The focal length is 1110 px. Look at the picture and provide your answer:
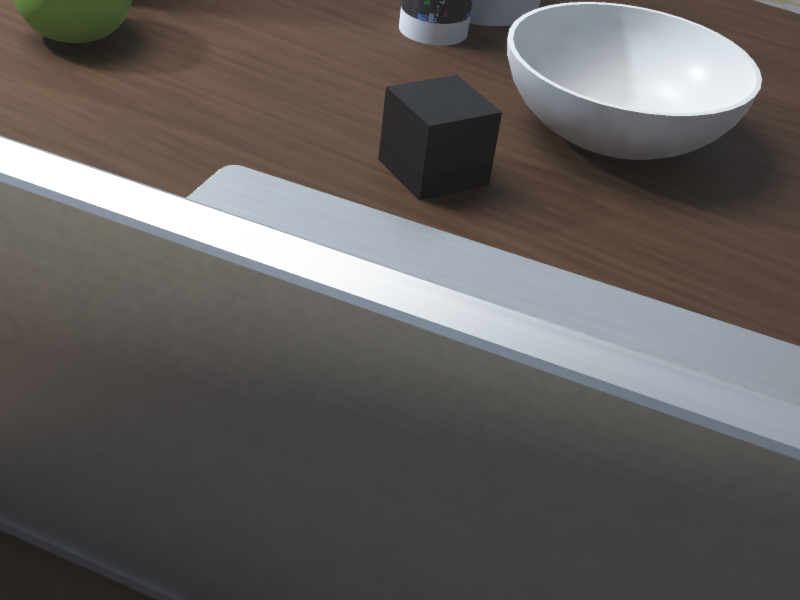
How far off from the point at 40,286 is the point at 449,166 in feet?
1.27

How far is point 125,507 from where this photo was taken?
29.4 cm

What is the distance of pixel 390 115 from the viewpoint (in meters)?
0.58

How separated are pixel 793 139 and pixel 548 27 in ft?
0.53

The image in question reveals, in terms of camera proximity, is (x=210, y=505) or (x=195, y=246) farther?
(x=210, y=505)

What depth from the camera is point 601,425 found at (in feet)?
0.51

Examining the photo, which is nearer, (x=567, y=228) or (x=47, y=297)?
(x=47, y=297)

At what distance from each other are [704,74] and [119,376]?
53.1 cm

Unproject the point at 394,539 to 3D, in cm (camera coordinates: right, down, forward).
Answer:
(-0.1, 4.9, 22.8)

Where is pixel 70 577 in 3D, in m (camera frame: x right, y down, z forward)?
(-0.109, 0.092, 0.368)

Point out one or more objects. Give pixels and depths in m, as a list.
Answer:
- cube [438, 136]: 0.555 m
- laptop [369, 406]: 0.183 m

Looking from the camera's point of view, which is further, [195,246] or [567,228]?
[567,228]

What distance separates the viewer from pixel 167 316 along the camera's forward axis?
18.8cm

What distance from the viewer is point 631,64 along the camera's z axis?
0.69m

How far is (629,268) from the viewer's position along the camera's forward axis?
546mm

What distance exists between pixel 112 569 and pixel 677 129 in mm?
368

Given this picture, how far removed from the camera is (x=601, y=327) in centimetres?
48.6

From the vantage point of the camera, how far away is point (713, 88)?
66.2cm
